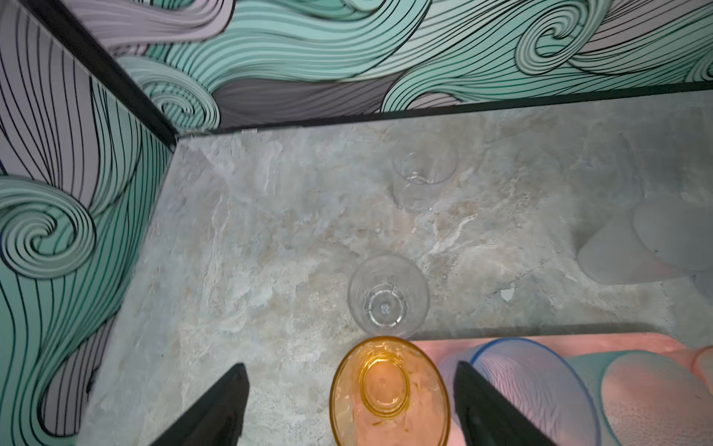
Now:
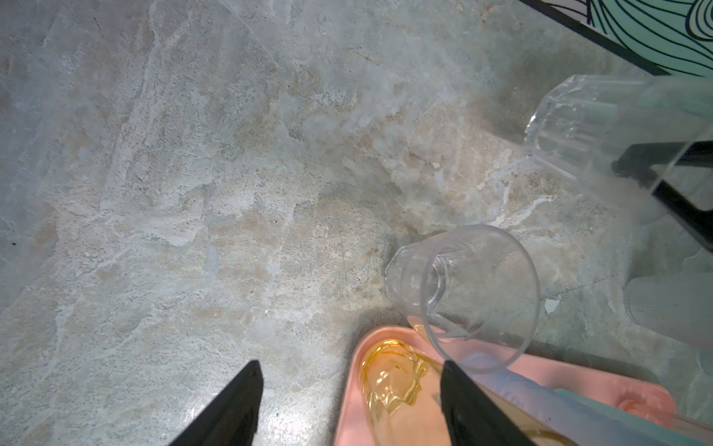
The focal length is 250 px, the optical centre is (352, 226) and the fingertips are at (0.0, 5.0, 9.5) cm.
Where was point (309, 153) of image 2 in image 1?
[298, 254]
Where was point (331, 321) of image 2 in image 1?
[333, 354]
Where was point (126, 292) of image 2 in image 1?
[213, 367]
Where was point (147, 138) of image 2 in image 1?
[216, 279]
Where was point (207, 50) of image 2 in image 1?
[238, 225]
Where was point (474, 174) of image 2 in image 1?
[406, 225]
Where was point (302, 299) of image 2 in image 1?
[311, 344]
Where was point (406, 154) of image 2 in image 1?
[356, 231]
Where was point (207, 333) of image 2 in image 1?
[258, 383]
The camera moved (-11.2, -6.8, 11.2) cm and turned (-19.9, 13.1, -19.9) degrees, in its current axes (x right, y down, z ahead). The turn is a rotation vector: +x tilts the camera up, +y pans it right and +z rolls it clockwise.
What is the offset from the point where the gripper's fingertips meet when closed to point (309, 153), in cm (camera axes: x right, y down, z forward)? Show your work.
Match in image 1: (298, 254)
Lens distortion: small
With the camera's turn undone = (298, 254) rotated by (19.9, -13.1, 19.9) degrees = (240, 132)
Parallax in x = 240 - 309 = -69 px
Pixels from centre = 240 - 352 = -112 px
Depth = (focal length * move right - pixels from centre * move ahead) / parallax = (250 * (-11.2) - (-112) * 11.2) / (-69) = (-2800 - (-1254.4)) / (-69) = -1545.6 / (-69) = 22.4 cm
Right of the camera: about -3.8 cm
Down from the camera: about -6.2 cm
Offset = (right, down, depth) - fingertips = (-3.8, -6.2, 22.4) - (0.0, 5.0, 9.5) = (-3.8, -11.2, 12.9) cm
If I closed now, would that point be between the fingertips? no
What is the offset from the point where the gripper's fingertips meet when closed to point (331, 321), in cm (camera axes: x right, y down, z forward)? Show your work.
Match in image 1: (333, 354)
Lens distortion: small
With the camera's turn undone = (333, 354) rotated by (19.9, -13.1, 19.9) degrees = (252, 240)
Parallax in y = 240 - 321 = -81 px
Pixels from centre = 240 - 226 = 14 px
Depth = (focal length * move down - pixels from centre * move ahead) / parallax = (250 * (-6.8) - 14 * 11.2) / (-81) = (-1700 - 156.8) / (-81) = -1856.8 / (-81) = 22.9 cm
Right of the camera: about -1.9 cm
Down from the camera: about 8.1 cm
Offset = (right, down, depth) - fingertips = (-1.9, 8.1, 22.9) - (0.0, 5.0, 9.5) = (-1.9, 3.1, 13.4) cm
If I closed now, would that point be between the fingertips? no
